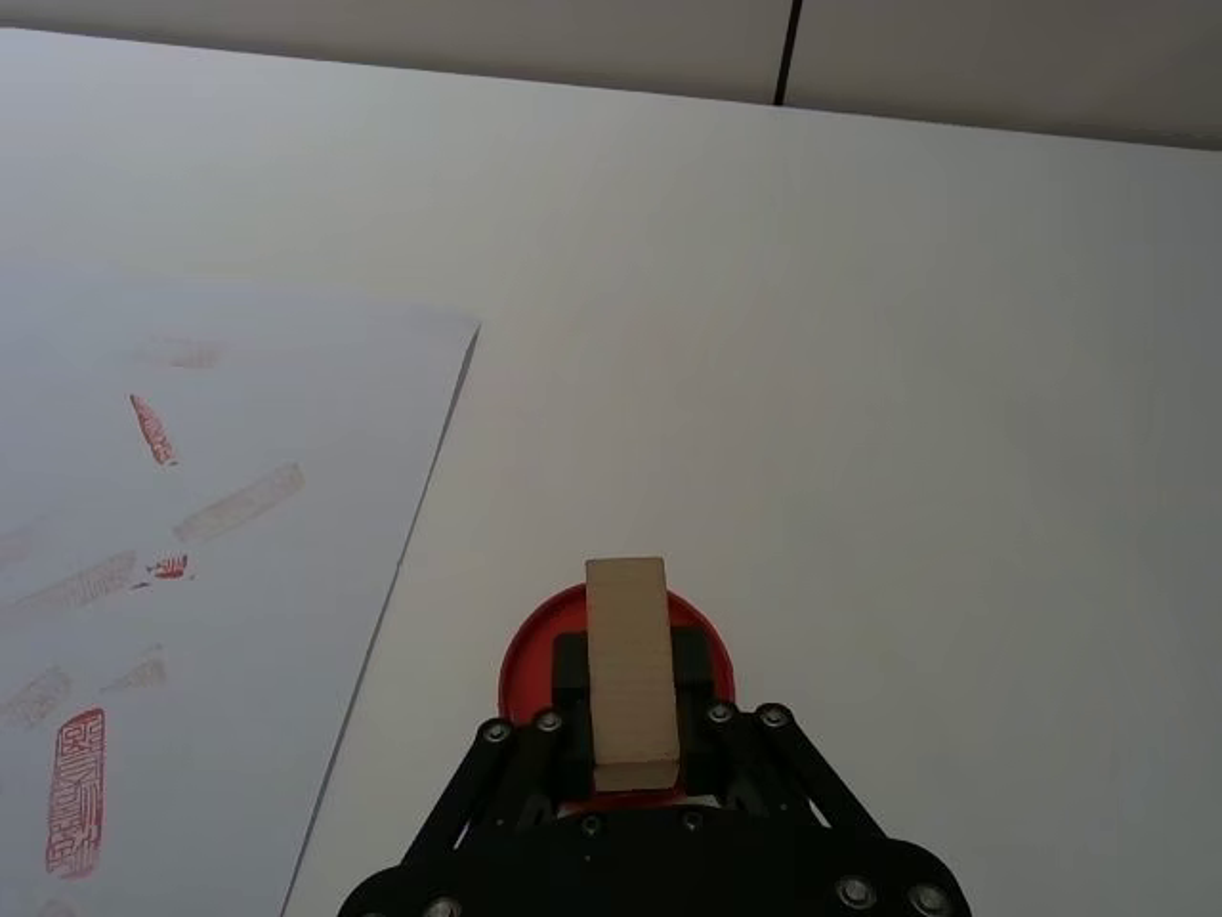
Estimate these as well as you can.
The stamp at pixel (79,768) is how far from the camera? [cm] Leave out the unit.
20.3
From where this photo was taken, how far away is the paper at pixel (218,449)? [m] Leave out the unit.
0.255
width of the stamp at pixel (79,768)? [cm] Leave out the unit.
1.4
